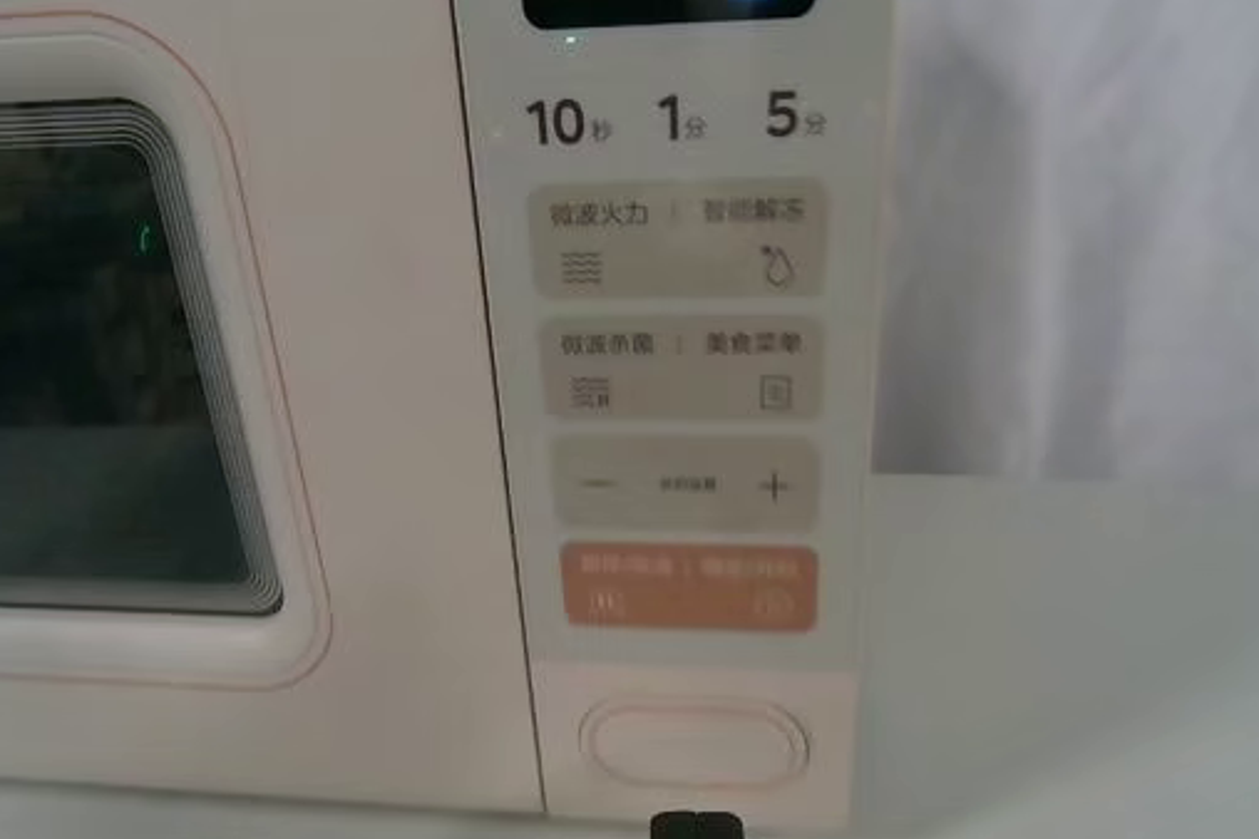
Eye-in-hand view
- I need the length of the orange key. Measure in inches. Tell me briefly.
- It measures roughly 2.3 inches.
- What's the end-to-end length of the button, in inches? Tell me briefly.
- around 2.2 inches
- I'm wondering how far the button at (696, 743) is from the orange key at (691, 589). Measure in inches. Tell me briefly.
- Best guess: 1.8 inches.
